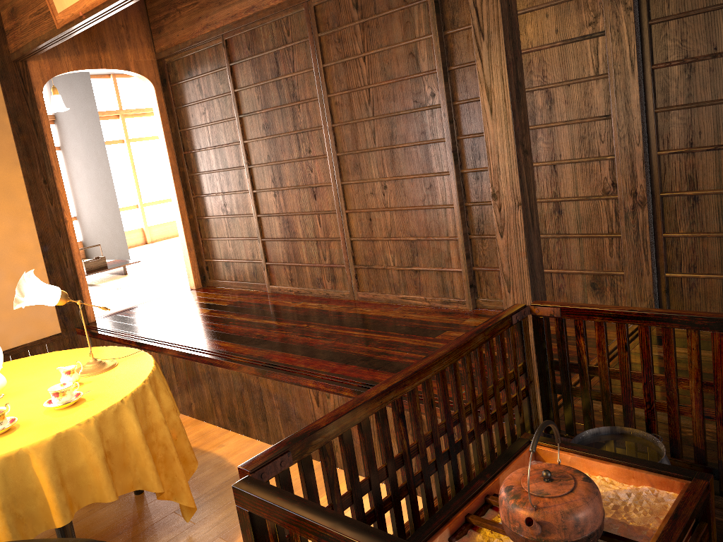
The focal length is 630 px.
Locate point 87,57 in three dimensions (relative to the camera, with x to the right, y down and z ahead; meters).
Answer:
(-2.13, -1.52, 4.88)

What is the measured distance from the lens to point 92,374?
8.96 feet

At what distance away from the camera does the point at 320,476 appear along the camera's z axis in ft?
9.71

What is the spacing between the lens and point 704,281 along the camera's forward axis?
2.87m

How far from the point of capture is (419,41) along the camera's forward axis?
11.6 feet

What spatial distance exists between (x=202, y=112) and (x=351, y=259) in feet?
6.32

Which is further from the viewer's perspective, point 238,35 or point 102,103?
point 102,103

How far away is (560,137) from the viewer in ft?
10.4

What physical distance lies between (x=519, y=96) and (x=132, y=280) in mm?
5497

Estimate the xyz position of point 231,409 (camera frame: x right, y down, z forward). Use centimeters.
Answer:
(-73, 89, 354)

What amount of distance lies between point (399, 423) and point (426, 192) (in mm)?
2373

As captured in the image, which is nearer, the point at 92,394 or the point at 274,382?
the point at 92,394

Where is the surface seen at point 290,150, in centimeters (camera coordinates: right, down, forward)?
(-51, -73, 447)

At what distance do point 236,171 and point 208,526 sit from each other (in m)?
2.99

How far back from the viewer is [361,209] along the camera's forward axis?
4.13 meters

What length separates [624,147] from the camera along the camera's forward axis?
114 inches

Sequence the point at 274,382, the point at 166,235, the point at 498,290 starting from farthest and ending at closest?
the point at 166,235
the point at 498,290
the point at 274,382

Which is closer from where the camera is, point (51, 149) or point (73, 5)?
point (73, 5)

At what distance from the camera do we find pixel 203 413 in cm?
378

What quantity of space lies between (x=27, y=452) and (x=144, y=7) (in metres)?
4.20

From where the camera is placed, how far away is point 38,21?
4.06 meters

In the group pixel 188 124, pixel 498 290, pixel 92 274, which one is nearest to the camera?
pixel 498 290

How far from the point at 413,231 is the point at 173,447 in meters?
1.94
